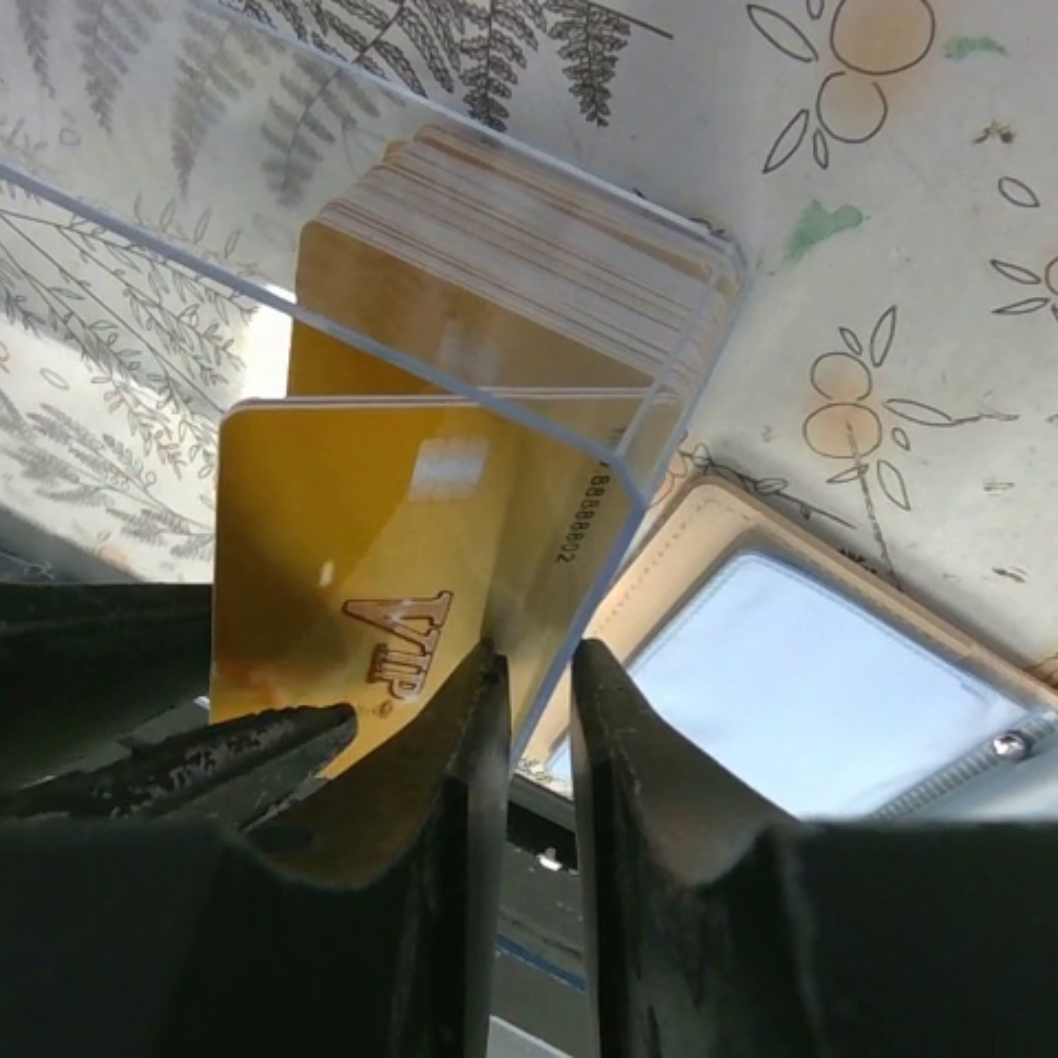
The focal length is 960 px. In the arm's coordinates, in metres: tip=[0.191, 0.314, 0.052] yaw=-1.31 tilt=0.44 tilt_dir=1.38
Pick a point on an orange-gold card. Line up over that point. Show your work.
Orange-gold card: at (362, 483)
Going straight down, the gripper lands at: (539, 656)
Error right in the picture ≈ -0.011 m
Error up in the picture ≈ 0.047 m
Picture right, in the arm's axes = (cos(yaw), sin(yaw)) = (cos(-1.31), sin(-1.31)) = (0.258, -0.966)
Picture up, in the arm's axes = (-sin(yaw), cos(yaw)) = (0.966, 0.258)
Move = error right × picture right + error up × picture up = -0.011 × (0.258, -0.966) + 0.047 × (0.966, 0.258) = (0.043, 0.023) m
Target = tip + move = (0.191, 0.314) + (0.043, 0.023) = (0.234, 0.337) m
Length of the move = √(0.043² + 0.023²) = 0.049 m
Already lined up (within 0.02 m)? 0.049 ≥ 0.02, so no
